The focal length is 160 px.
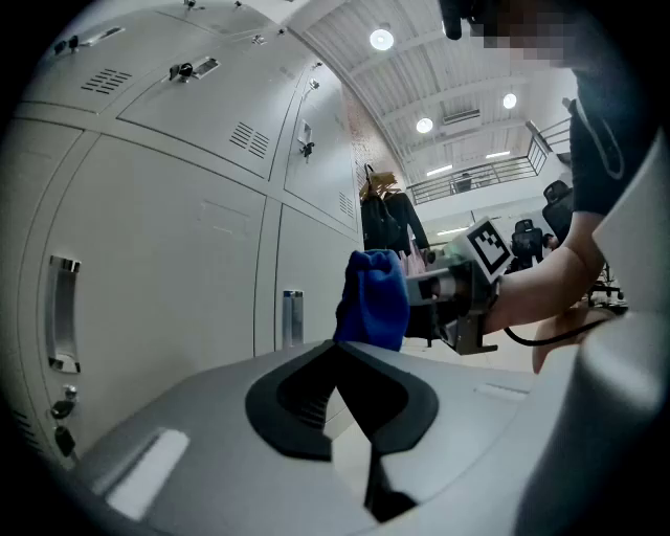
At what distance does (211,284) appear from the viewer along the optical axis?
15.3cm

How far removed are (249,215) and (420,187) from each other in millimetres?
4566

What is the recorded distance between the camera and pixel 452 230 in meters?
3.155

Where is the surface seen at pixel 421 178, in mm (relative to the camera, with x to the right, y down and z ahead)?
(2300, -2373, 3610)

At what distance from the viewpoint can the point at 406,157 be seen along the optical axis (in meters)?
3.376

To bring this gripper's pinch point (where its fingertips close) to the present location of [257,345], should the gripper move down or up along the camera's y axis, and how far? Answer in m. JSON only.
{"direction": "down", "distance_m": 0.050}

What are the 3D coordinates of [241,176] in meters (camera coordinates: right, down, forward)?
(-0.139, -0.134, 0.195)

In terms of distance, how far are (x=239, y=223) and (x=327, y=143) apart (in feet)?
1.321

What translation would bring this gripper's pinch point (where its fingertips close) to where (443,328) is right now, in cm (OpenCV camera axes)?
(12.1, 2.0, 5.1)

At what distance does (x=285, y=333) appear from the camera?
21.9 centimetres

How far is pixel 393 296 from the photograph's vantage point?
131 millimetres

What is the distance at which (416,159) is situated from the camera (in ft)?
10.902

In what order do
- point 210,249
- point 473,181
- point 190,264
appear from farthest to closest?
1. point 473,181
2. point 210,249
3. point 190,264

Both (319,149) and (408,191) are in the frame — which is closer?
(319,149)

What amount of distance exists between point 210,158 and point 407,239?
136.5 cm

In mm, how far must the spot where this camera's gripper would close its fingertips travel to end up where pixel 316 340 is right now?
181

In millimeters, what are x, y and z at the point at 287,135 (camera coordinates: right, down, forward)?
(-106, -290, 282)

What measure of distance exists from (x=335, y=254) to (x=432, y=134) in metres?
4.594

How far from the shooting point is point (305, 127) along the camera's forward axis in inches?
13.22

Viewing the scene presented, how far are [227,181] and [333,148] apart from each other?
398 mm

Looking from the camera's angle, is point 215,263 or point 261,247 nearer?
point 215,263

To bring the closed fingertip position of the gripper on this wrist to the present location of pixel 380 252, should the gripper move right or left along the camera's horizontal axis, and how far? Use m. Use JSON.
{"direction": "right", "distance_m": 0.039}

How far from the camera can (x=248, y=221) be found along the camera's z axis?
0.200 metres

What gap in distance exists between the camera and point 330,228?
0.352m

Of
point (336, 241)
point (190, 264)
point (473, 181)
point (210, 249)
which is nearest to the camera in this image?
point (190, 264)

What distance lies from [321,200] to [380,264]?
0.254 metres
